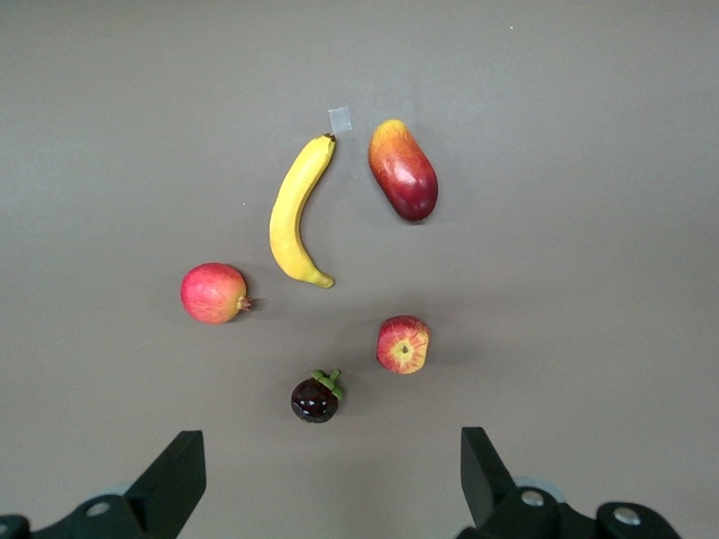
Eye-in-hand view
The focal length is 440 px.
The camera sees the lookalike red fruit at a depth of 52.1 centimetres.
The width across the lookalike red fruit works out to 7.8 centimetres.
